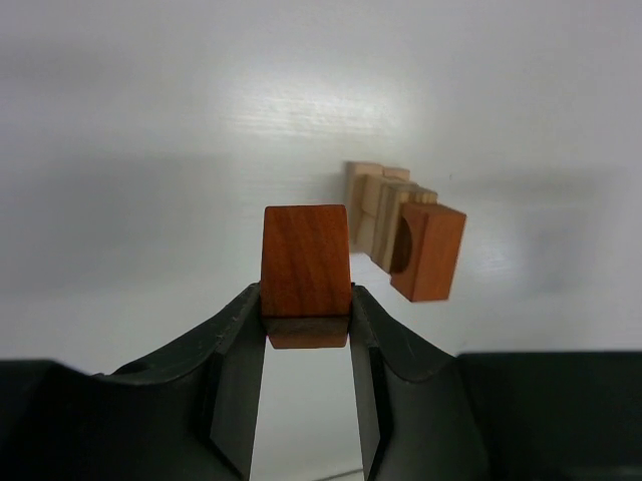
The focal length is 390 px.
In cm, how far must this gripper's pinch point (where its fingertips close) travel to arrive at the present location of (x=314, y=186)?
17.7

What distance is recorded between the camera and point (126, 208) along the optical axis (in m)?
0.27

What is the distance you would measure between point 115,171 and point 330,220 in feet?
0.64

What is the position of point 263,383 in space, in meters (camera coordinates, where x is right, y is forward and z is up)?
(-0.056, 0.357, -0.130)

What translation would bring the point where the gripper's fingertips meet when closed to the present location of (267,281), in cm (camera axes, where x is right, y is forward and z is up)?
(-1.2, -2.1, 0.5)

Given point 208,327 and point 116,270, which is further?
point 116,270

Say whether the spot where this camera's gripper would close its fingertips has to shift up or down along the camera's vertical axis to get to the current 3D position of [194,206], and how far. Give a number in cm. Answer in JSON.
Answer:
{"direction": "up", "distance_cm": 4.4}

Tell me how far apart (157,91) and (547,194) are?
37.0 centimetres

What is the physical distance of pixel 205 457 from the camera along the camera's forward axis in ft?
0.24

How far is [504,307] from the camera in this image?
16.85 inches

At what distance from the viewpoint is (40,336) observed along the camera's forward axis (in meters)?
0.28

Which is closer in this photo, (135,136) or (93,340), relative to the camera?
(135,136)

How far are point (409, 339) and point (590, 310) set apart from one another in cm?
50.5

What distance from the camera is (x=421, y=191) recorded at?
26.8 cm

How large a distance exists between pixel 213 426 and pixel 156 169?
0.24 m

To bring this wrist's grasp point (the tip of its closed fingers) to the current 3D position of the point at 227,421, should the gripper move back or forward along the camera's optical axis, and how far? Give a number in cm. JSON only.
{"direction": "back", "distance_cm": 6.3}

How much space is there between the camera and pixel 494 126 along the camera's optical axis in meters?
0.35

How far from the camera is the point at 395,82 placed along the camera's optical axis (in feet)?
1.02

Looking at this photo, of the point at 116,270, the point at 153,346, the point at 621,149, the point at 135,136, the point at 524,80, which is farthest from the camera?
the point at 621,149

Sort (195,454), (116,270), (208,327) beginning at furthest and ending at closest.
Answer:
(116,270), (208,327), (195,454)

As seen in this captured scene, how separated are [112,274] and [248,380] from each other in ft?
0.72

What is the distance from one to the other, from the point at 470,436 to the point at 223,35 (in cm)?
28.5

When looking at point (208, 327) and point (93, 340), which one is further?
point (93, 340)

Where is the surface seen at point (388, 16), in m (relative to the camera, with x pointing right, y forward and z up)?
(0.048, 0.292, 0.168)

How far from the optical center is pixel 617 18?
36.0cm

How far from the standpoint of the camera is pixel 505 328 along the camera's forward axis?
43.9 centimetres

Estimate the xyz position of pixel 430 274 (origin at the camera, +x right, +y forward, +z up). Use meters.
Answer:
(0.067, 0.250, -0.021)
